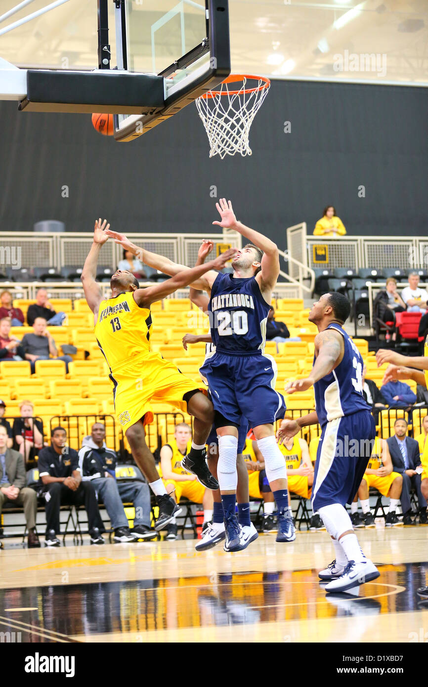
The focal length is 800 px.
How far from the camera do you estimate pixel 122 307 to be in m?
6.72

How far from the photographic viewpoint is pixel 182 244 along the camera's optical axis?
61.2 ft

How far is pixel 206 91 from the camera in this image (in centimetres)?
550

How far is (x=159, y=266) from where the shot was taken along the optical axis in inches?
262

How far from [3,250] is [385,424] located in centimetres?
962

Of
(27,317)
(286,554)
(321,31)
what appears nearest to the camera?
(286,554)

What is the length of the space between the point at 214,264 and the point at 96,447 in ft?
17.4

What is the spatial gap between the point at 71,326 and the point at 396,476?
24.6 feet

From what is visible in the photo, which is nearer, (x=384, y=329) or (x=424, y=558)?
(x=424, y=558)

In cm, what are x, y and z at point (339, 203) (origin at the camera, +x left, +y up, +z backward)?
(-356, 397, -2269)

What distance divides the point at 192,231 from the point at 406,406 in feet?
34.9

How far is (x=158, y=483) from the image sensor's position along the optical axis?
22.1ft

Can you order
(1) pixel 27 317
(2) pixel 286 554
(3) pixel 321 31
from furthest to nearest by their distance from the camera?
1. (3) pixel 321 31
2. (1) pixel 27 317
3. (2) pixel 286 554

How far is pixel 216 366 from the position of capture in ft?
20.7

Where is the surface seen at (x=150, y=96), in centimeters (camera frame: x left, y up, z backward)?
(44, 173, -563)

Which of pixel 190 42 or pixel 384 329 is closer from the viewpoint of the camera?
pixel 190 42

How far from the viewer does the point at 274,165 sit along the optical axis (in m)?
22.2

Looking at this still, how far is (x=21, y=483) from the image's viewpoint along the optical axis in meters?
10.1

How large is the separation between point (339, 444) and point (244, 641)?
1.89 metres

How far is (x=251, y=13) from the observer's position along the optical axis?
20.3m

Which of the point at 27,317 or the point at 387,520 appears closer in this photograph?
the point at 387,520

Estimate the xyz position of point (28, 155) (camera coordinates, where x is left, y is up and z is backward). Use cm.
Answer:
(475, 481, -2050)

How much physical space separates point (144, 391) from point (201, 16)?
290cm
